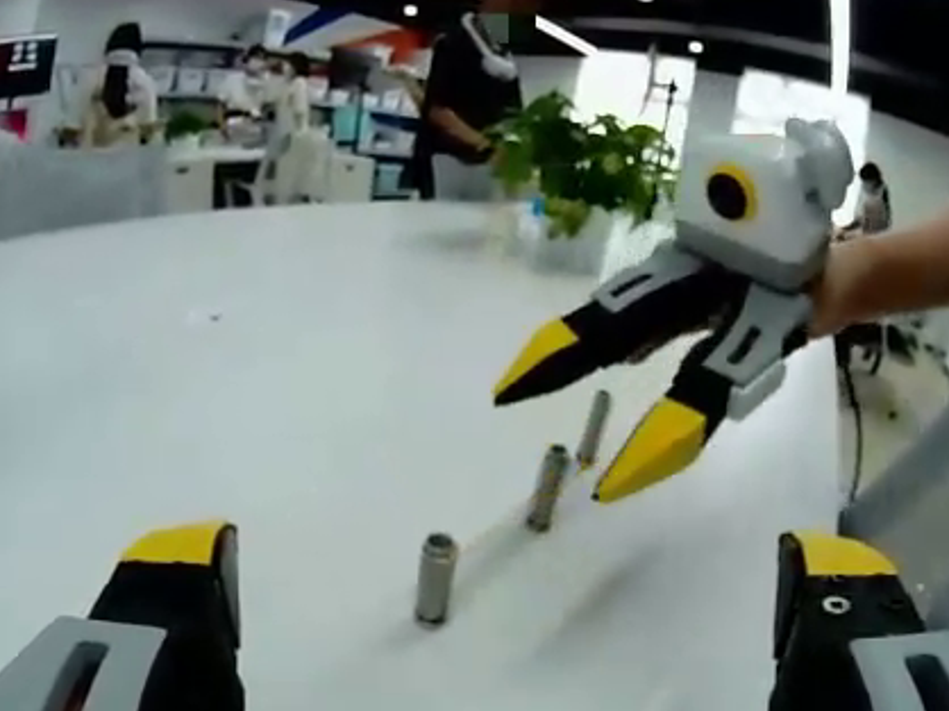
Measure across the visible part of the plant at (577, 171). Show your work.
Real span ≈ 33.1 cm
Opposite edges: (493, 140), (655, 201)
Span in pixels = √((655 - 493)² + (201 - 140)²) = 173 px
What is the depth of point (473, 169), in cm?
151.2
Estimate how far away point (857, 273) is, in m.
0.234
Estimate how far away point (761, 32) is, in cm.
354.0
